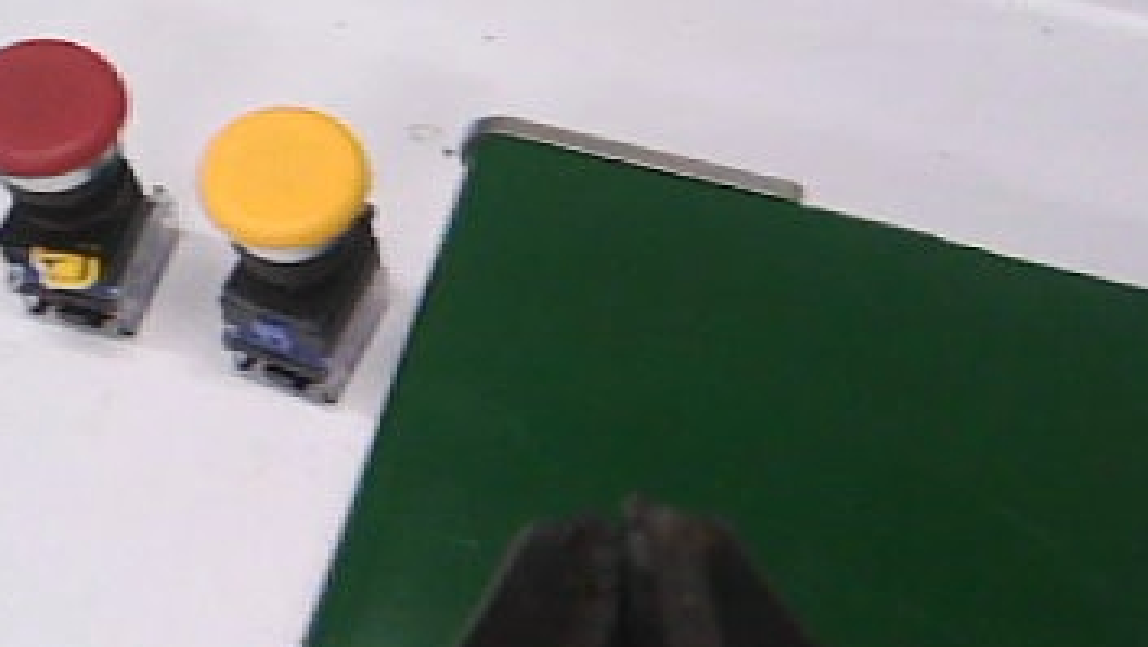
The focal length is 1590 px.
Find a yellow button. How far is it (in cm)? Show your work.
Pixel: (281, 170)
Opposite edges: (200, 180), (369, 180)
Size in the image = 369 − 200 = 169 px
Physical size ≈ 3.7 cm
Distance = focal length × physical size / size in the image = 1590 × 3.7 / 169 = 34.8 cm
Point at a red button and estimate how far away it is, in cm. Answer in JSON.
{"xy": [43, 102], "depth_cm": 36.2}
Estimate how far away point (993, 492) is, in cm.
33.3
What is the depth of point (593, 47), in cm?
47.6
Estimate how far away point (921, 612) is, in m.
0.318
